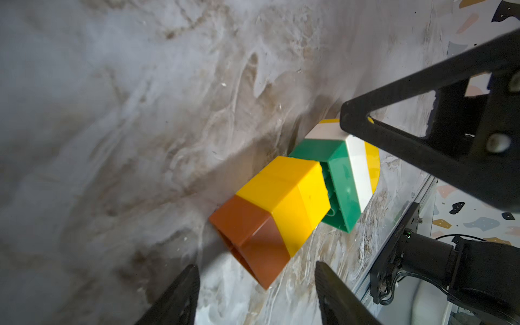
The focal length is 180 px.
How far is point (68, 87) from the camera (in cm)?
6.1
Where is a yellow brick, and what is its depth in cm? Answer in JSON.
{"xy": [288, 190], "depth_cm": 8.9}
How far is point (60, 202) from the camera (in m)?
0.063
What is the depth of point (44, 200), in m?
0.061
